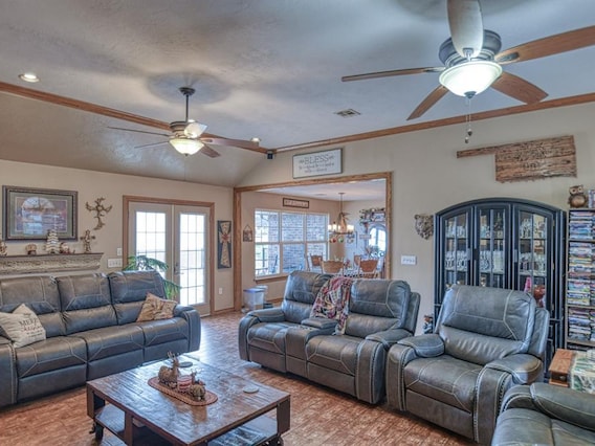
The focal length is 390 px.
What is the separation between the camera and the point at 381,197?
33.8 feet

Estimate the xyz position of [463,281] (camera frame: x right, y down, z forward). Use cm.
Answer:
(195, 68, 448)

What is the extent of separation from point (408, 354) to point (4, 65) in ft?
13.8

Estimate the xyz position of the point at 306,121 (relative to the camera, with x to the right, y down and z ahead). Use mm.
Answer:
(119, -1309, 5018)

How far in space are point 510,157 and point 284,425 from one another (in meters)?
3.73

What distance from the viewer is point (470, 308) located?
3.40 metres

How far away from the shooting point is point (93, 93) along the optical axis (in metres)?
4.05

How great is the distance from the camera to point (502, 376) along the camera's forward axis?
8.68 feet

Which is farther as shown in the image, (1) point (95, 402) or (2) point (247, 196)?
(2) point (247, 196)

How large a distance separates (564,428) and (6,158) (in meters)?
6.18

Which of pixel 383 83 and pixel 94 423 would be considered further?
pixel 383 83

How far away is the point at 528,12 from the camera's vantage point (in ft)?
7.93

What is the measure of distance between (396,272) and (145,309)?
3.26 meters

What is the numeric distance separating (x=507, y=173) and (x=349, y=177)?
7.14 feet

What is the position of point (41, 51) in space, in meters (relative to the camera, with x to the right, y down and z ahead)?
(-2.01, -1.35, 3.11)

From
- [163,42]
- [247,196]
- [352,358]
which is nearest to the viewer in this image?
[163,42]

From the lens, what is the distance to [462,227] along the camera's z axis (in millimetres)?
4512

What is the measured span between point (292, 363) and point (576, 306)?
287 centimetres

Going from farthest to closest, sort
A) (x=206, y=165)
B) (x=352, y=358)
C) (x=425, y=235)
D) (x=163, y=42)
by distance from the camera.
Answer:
(x=206, y=165)
(x=425, y=235)
(x=352, y=358)
(x=163, y=42)

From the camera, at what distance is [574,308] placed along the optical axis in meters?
3.74

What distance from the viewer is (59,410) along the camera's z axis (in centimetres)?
346

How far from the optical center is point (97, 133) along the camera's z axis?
16.7ft
